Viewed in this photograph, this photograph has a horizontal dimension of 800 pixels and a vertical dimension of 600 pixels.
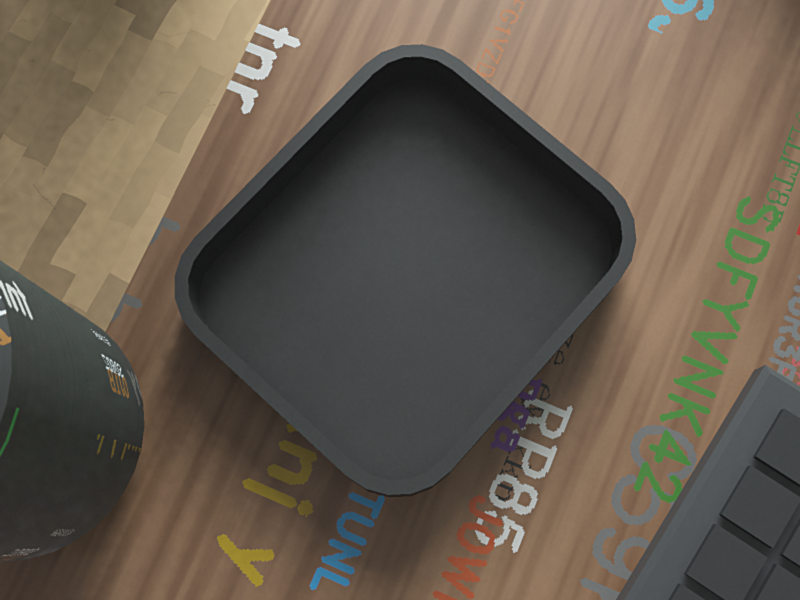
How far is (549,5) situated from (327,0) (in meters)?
0.072

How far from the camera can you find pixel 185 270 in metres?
0.295

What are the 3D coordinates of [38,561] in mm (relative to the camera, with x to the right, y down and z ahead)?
(-104, 75, 296)

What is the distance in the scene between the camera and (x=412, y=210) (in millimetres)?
316

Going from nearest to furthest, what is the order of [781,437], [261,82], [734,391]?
[781,437], [734,391], [261,82]

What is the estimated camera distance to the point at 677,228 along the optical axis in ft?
1.040

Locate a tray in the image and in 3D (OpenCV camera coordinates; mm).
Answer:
(405, 267), at (2, -10, 312)

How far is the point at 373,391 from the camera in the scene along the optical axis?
11.94 inches

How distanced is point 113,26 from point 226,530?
0.166 m

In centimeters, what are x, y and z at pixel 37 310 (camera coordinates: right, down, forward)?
(-8.0, 0.2, 22.5)

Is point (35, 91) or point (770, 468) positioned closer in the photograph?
point (770, 468)

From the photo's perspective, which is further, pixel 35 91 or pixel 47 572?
pixel 35 91

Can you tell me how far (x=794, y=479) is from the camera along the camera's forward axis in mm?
283

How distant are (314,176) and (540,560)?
13.3 cm

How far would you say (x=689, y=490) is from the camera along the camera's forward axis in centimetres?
28.8

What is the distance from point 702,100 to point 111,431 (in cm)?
20.6

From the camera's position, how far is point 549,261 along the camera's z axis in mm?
312

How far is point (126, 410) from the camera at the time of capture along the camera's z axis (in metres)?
0.280
